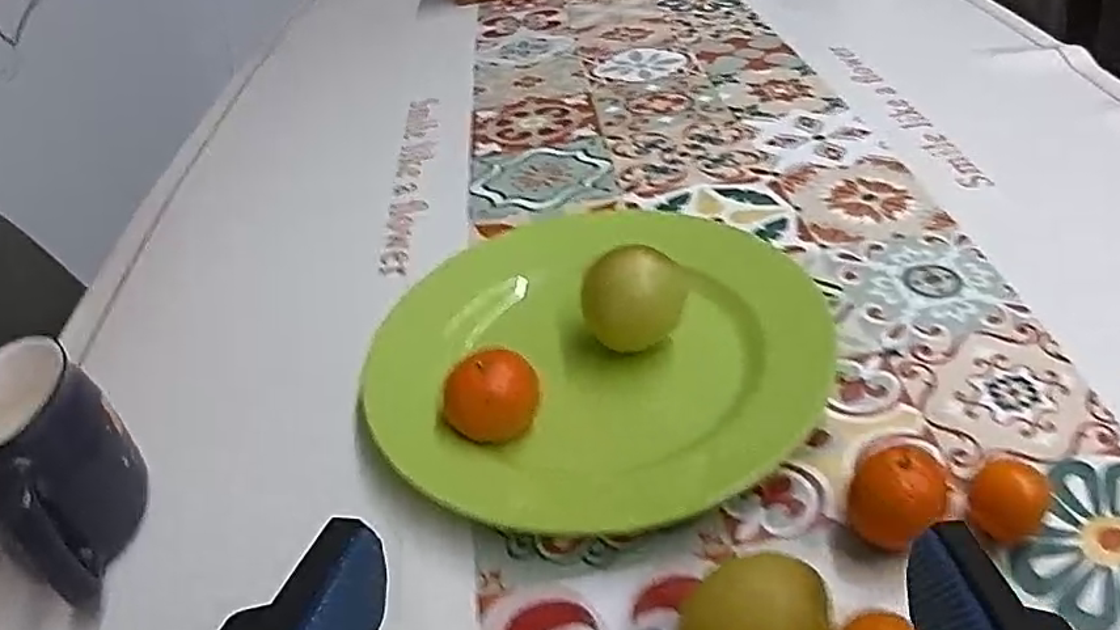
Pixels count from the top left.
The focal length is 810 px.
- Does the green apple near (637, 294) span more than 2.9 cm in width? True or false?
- true
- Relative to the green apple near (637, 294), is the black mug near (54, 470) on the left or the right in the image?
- left
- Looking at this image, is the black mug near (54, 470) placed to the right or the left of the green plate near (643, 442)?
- left
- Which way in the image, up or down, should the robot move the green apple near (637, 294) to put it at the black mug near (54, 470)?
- down
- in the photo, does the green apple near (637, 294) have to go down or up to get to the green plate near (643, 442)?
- down
